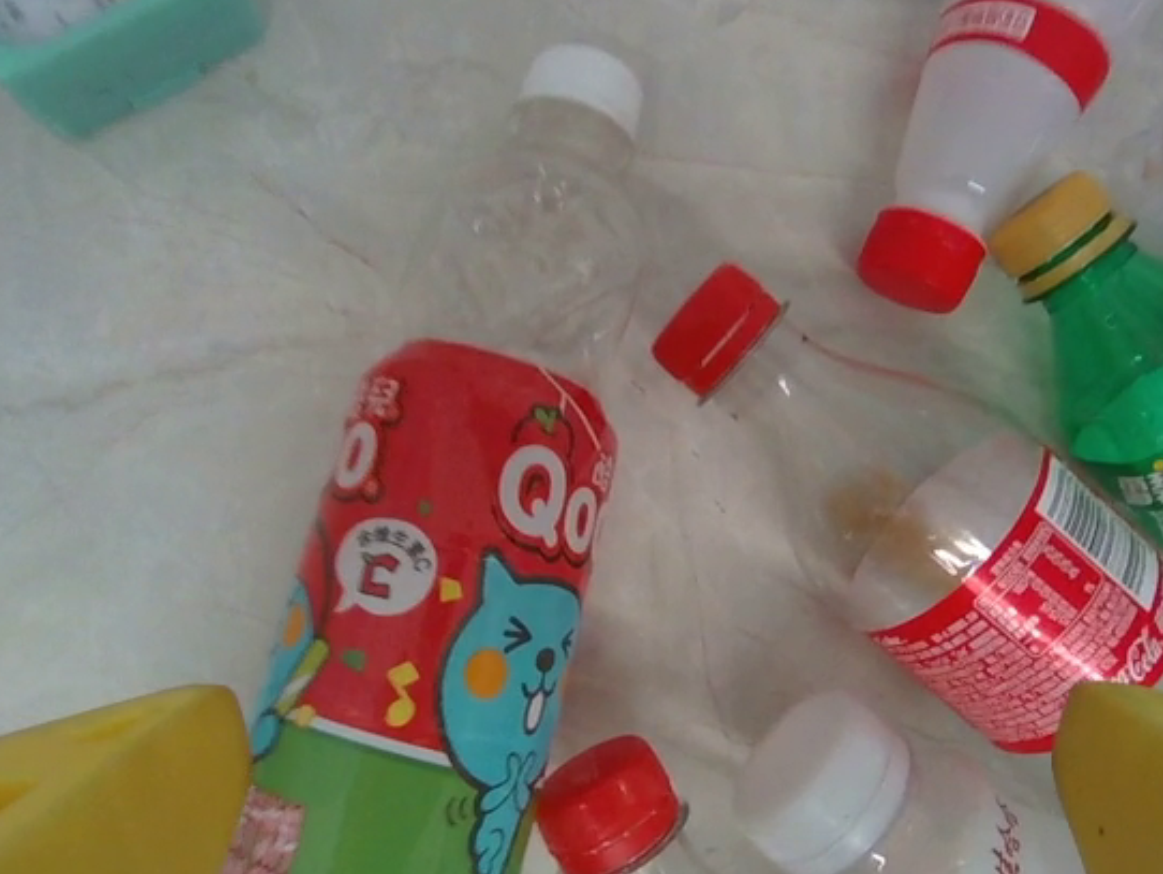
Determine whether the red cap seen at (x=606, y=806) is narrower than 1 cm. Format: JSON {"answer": false}
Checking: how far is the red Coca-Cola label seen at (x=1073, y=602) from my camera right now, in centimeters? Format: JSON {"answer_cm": 17.6}
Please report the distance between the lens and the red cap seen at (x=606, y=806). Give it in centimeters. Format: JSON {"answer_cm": 17.4}
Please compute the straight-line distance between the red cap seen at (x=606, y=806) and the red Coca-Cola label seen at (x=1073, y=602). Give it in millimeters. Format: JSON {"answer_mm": 107}
